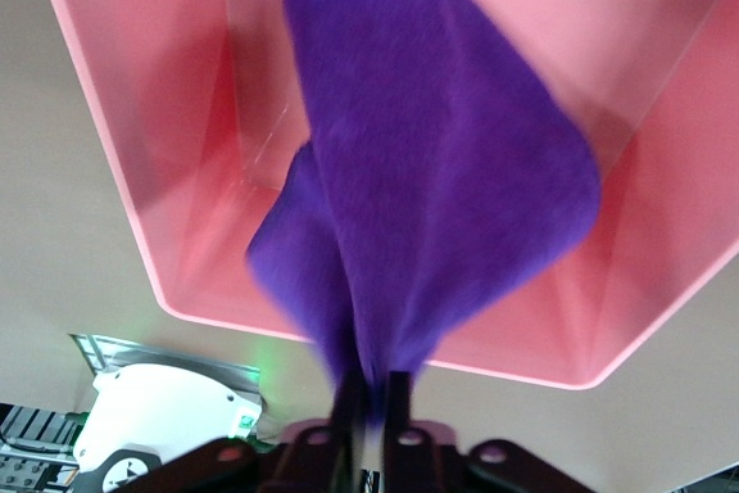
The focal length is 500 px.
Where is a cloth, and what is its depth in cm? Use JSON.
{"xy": [443, 180], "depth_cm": 16.8}
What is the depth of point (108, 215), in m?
0.363
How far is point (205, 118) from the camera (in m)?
0.246
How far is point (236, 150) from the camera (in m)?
0.298
